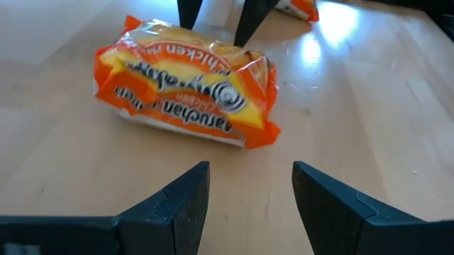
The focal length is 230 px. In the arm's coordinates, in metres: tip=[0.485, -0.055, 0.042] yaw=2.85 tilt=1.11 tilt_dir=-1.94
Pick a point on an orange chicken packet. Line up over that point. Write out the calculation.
Orange chicken packet: at (186, 92)
Spot straight below the gripper: (234, 209)
Gap right in the image ≈ -0.037 m
Gap up in the image ≈ 0.057 m
Image right, in the arm's axes = (cos(yaw), sin(yaw)) = (cos(2.85), sin(2.85)) = (-0.958, 0.287)
Image up, in the arm's axes = (-sin(yaw), cos(yaw)) = (-0.287, -0.958)
Move = gap right × image right + gap up × image up = -0.037 × (-0.958, 0.287) + 0.057 × (-0.287, -0.958) = (0.019, -0.065) m
Goal = tip + move = (0.485, -0.055) + (0.019, -0.065) = (0.504, -0.120) m
Length of the move = √(0.019² + (-0.065)²) = 0.068 m
Already lined up (within 0.02 m)? 0.068 ≥ 0.02, so no
